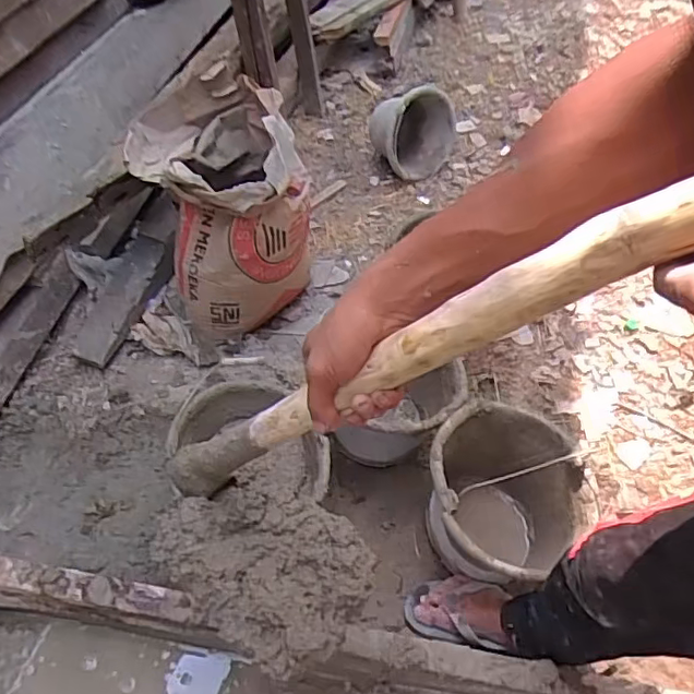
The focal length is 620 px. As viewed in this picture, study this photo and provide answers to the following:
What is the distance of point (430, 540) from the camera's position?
1129 mm

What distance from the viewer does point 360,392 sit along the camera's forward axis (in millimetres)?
464

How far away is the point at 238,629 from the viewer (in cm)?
65.3

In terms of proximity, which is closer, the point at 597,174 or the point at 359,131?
the point at 597,174

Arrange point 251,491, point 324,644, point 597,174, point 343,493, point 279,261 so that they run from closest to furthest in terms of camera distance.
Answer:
point 597,174 < point 324,644 < point 251,491 < point 343,493 < point 279,261

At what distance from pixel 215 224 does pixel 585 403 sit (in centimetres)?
88.7

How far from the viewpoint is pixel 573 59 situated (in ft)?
7.81

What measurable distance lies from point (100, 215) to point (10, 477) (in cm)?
55.5

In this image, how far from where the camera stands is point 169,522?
0.68 meters

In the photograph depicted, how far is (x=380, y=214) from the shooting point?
1.76 meters

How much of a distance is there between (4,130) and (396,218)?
3.224 feet

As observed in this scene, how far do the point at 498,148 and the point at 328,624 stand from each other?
1747mm

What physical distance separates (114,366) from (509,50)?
201.9 centimetres

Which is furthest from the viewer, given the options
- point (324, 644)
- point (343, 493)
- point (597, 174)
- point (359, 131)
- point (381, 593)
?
point (359, 131)

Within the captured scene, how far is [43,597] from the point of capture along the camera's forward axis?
923 mm

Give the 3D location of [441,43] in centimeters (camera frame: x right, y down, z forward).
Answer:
(39.9, -128.4, 261.7)

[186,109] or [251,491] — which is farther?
[186,109]

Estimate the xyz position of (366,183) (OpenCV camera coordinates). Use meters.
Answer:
(0.057, -0.490, 1.860)

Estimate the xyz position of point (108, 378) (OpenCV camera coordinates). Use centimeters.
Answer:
(-51.9, 6.8, 134.7)

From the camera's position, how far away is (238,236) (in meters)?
1.21

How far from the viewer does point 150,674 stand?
945mm

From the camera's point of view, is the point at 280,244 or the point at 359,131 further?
the point at 359,131

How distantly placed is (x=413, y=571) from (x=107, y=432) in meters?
0.66
